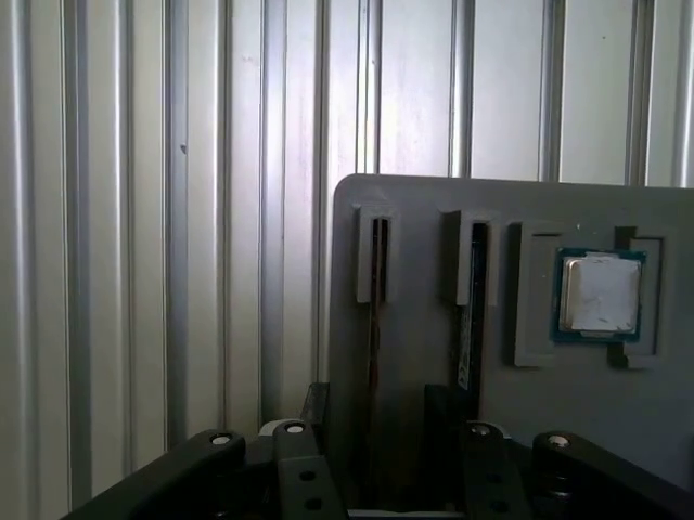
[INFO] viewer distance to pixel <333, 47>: 0.18 m
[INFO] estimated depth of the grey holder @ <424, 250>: 0.17 m
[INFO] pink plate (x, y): Not in the image
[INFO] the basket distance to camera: No basket in this image
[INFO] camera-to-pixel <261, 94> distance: 0.18 m
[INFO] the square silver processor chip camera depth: 0.17 m
